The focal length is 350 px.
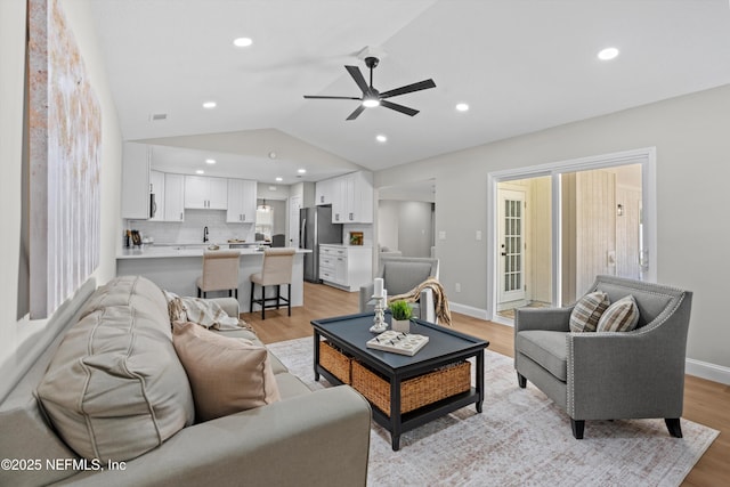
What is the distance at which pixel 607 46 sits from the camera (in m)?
2.61

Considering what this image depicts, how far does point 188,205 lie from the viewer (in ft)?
23.0

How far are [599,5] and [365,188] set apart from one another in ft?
15.8

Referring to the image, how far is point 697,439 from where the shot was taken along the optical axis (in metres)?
2.02

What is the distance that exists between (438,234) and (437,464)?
3.96m

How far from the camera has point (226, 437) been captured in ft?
3.11

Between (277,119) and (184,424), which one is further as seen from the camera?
(277,119)

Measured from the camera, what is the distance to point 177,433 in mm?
929

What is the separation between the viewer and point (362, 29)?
2801mm

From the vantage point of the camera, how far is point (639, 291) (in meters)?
2.27

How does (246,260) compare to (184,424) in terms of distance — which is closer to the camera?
(184,424)

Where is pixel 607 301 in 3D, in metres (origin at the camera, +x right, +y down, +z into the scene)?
(1.66, 0.40, 2.37)

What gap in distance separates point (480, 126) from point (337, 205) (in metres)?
3.80

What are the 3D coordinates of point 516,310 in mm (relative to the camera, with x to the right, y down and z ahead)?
(1144, 510, 2617)

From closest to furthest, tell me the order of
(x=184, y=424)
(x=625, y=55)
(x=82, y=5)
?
(x=184, y=424)
(x=82, y=5)
(x=625, y=55)

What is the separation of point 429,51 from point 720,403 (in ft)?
11.6

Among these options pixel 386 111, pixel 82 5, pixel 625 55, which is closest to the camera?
pixel 82 5

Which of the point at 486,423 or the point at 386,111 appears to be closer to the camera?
the point at 486,423

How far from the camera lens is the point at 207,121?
14.7ft

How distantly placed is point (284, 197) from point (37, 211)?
8.10 metres

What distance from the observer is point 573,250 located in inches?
170

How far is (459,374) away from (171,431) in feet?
5.84

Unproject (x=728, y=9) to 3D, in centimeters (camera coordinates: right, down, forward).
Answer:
(227, -146, 216)
